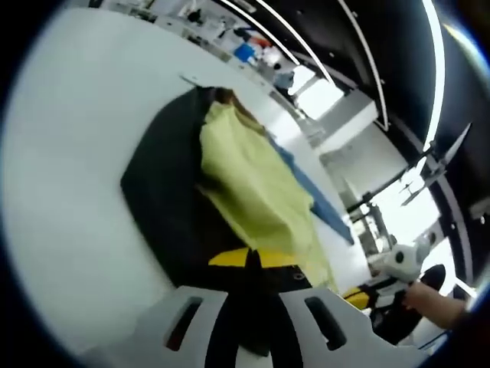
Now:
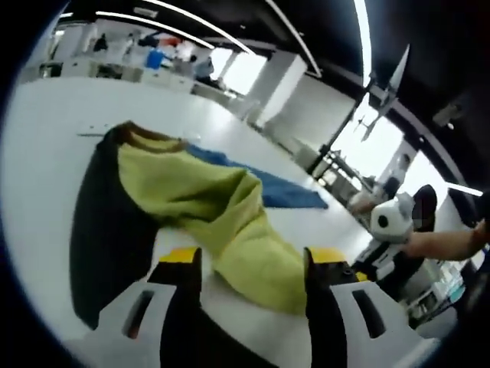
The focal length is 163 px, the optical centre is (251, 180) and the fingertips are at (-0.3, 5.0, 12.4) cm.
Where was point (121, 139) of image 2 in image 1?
[221, 99]
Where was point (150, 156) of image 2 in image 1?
[239, 124]
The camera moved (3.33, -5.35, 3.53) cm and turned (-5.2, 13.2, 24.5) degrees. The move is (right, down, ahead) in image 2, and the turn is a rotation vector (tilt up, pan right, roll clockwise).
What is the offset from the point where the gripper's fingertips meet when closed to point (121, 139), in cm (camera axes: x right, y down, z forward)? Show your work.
In image 1: (221, 99)
Lens distortion: too large to triangulate
Estimated depth: about 18.4 cm
Right of the camera: about -19.9 cm
Down from the camera: about -6.2 cm
From the fingertips = (right, down, depth) - fingertips = (-19.9, -6.2, 18.4) - (-0.3, 5.0, 12.4) = (-19.6, -11.2, 6.0) cm
Between the fingers? no
